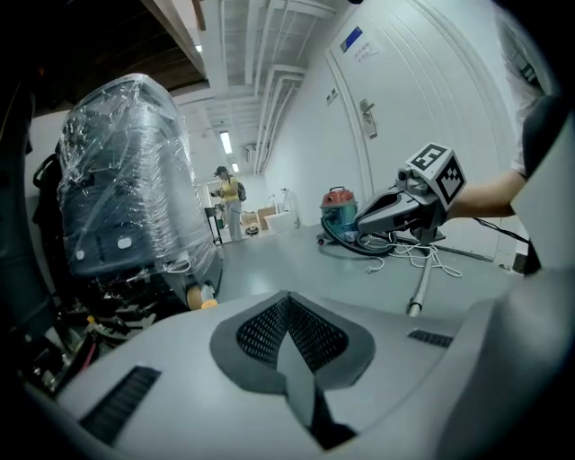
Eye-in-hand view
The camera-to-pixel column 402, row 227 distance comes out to 7 in.
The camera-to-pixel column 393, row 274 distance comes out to 22 in.
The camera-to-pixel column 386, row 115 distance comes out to 27 in.
